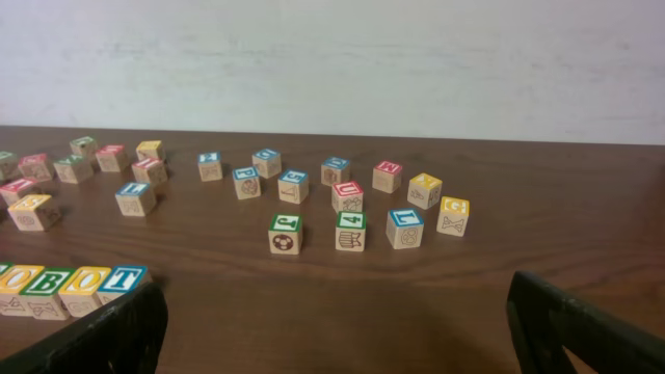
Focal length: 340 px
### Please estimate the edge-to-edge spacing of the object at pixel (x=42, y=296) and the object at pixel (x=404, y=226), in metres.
0.295

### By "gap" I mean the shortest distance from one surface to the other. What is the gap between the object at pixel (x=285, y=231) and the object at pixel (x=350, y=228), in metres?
0.034

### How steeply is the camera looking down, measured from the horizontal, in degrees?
32

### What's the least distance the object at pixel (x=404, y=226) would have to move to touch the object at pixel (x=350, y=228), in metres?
0.027

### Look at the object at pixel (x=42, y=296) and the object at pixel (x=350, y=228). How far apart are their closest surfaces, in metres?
0.236

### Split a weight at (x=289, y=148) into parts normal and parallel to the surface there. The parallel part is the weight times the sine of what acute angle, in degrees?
0

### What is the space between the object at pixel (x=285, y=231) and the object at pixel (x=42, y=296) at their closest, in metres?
0.169

